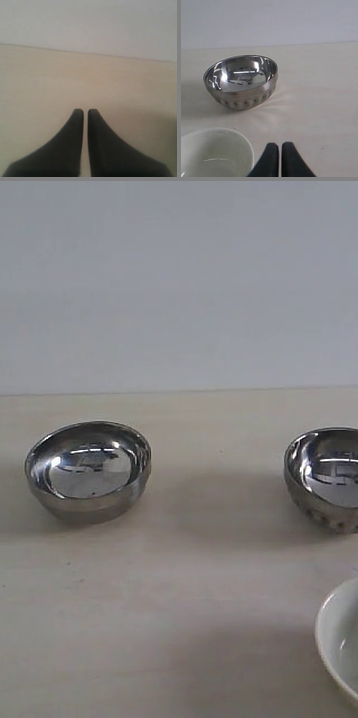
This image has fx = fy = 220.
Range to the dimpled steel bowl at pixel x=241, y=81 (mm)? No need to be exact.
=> 442 mm
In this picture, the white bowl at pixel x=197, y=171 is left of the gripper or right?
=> left
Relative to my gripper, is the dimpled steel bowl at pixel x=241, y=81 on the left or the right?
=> left
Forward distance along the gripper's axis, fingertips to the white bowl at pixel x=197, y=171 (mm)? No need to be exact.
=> 155 mm
